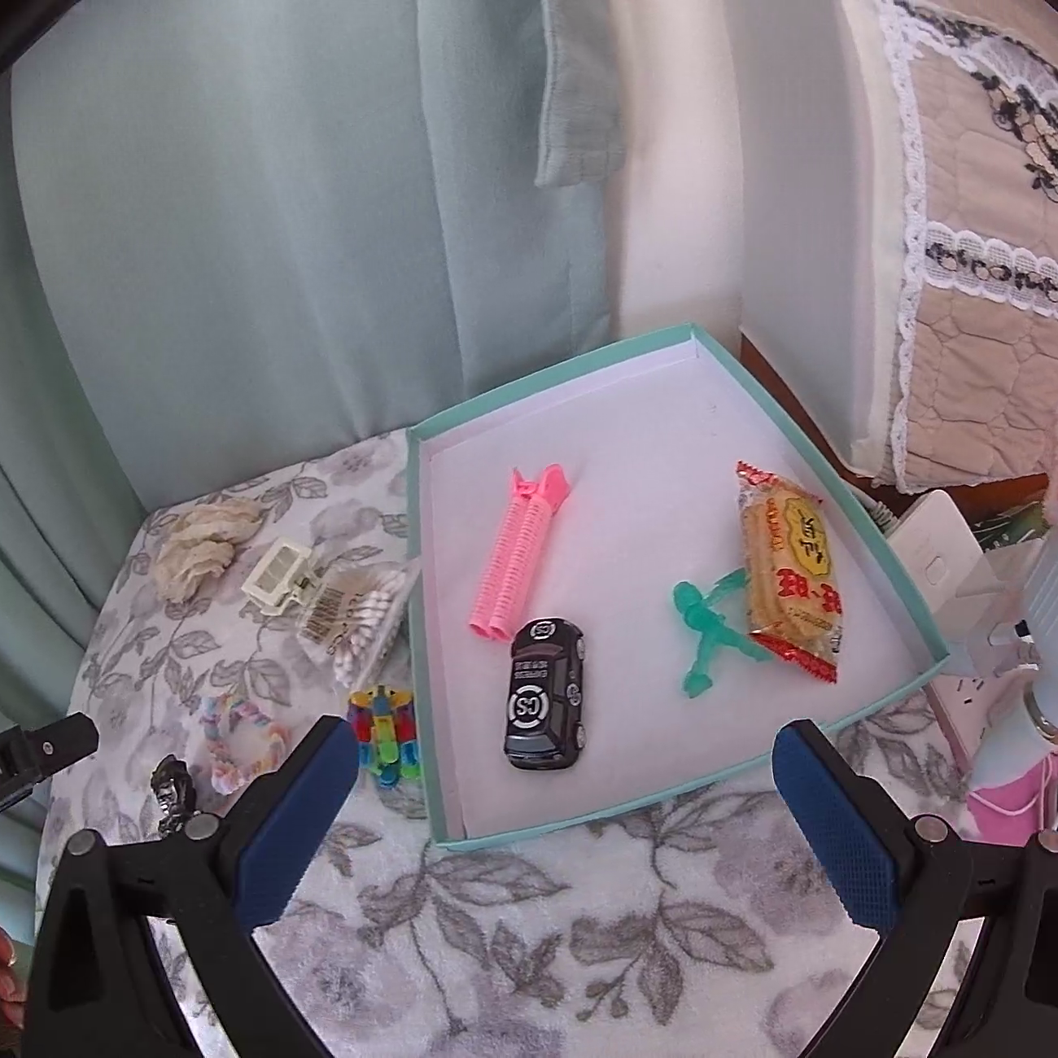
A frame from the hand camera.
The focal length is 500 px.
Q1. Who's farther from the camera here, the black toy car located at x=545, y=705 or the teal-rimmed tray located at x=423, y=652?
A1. The teal-rimmed tray.

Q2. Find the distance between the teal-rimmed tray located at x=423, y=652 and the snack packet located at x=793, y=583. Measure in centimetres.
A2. Around 18.0 cm, point to point.

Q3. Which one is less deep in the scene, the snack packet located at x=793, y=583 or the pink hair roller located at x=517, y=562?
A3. It looks like the snack packet is nearer.

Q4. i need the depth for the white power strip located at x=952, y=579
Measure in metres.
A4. That's 0.235 m.

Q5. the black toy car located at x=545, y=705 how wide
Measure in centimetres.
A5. About 3.4 cm across.

